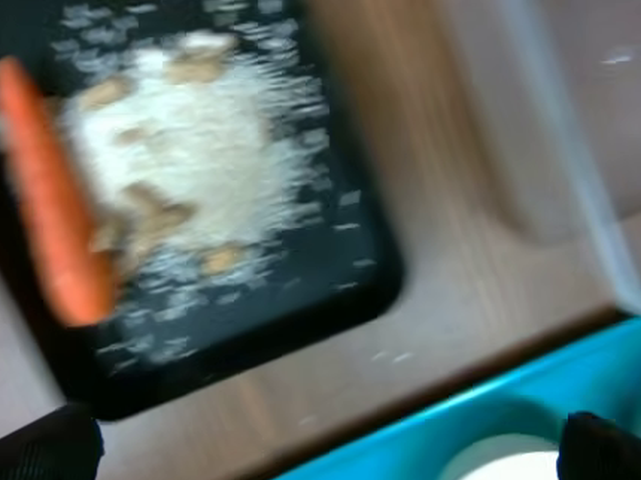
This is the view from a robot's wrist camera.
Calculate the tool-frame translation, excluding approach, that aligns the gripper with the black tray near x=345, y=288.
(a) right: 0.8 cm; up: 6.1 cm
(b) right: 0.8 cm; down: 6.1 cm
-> (b)
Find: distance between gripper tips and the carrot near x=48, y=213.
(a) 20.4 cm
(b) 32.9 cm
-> (a)
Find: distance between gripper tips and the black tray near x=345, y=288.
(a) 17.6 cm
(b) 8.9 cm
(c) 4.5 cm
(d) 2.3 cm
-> (a)
